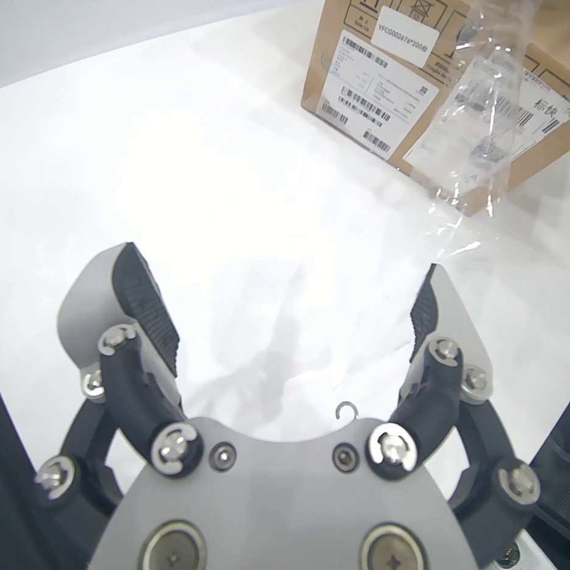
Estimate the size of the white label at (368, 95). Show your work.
Physical size: about 10.0 cm
Edges: (329, 70), (414, 125)
Size in the image = sqrt((414 - 329)^2 + (125 - 70)^2) = 101 px
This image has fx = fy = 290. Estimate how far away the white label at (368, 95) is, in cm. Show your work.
Depth = focal length * physical size / size in the image = 290 * 10.0 / 101 = 28.7 cm
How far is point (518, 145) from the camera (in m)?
0.234
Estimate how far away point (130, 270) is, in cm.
9.8
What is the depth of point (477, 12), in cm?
18.5
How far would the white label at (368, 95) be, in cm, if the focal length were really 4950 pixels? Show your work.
Depth = focal length * physical size / size in the image = 4950 * 10.0 / 101 = 490.1 cm
